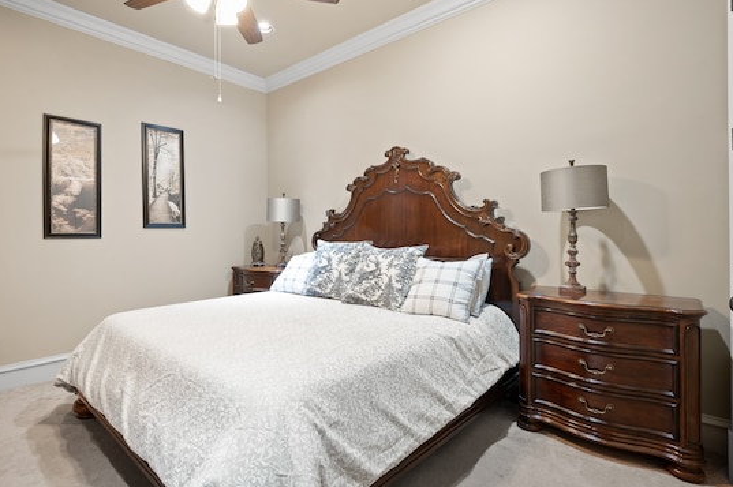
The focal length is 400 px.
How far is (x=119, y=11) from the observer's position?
3.11 metres

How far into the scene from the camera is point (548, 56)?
107 inches

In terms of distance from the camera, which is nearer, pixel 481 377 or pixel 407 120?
pixel 481 377

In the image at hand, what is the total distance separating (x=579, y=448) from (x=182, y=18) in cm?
413

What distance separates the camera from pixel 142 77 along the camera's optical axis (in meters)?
3.59

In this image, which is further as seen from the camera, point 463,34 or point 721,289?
point 463,34

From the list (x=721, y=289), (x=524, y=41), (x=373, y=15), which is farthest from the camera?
(x=373, y=15)

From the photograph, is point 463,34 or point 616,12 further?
point 463,34

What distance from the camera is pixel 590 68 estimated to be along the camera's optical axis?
8.42 feet

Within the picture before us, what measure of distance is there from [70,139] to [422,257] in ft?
9.87

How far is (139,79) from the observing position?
357cm

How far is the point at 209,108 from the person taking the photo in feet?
13.4

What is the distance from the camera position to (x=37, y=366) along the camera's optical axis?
3.00 meters

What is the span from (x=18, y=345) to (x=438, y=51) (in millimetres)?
4001

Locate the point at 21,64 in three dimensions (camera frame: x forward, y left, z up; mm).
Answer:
(2883, 2646, 1369)

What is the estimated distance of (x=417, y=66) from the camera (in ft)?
11.0

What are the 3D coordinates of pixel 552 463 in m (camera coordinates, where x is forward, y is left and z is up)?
(2.06, -0.91, -1.08)

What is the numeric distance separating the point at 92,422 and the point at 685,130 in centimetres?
384

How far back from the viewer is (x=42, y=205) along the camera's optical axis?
3012mm

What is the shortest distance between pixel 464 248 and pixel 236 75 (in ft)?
10.4

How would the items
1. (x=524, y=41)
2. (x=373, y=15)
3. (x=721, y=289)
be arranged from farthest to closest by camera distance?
(x=373, y=15) > (x=524, y=41) > (x=721, y=289)

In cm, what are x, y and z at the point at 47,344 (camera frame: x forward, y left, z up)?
(307, 255, -80)

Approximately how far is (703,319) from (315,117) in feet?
11.3
